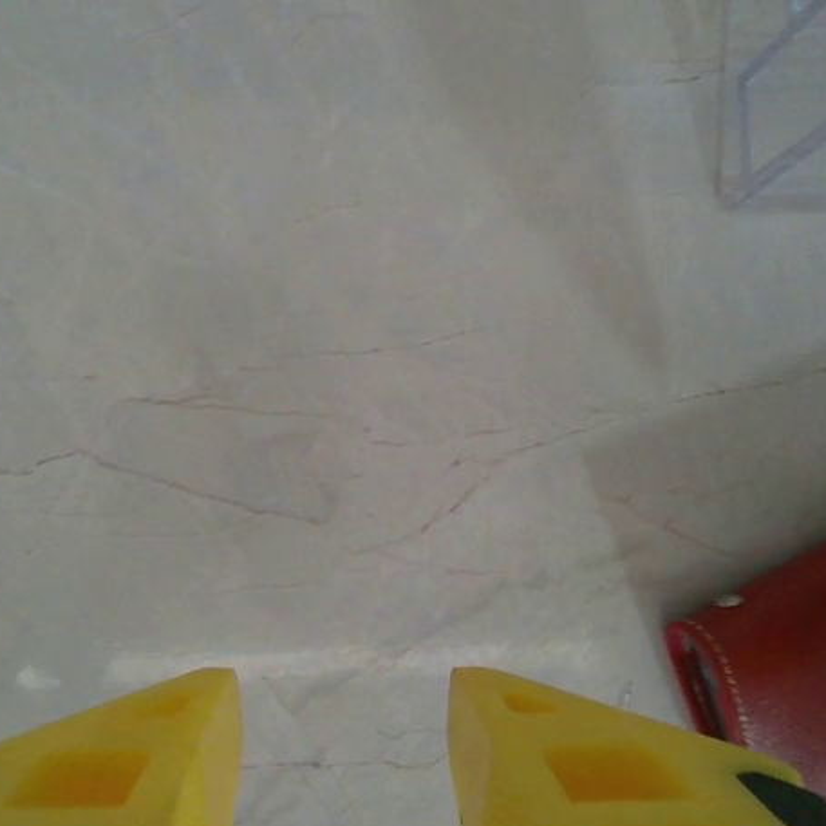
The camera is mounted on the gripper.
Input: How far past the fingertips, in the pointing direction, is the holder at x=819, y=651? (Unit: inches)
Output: Around 2.7 in to go.
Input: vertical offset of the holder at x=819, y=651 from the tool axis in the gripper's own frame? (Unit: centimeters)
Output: Shift 5.7 cm down.
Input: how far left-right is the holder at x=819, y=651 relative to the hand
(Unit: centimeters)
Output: My estimate is 12.3 cm to the right.
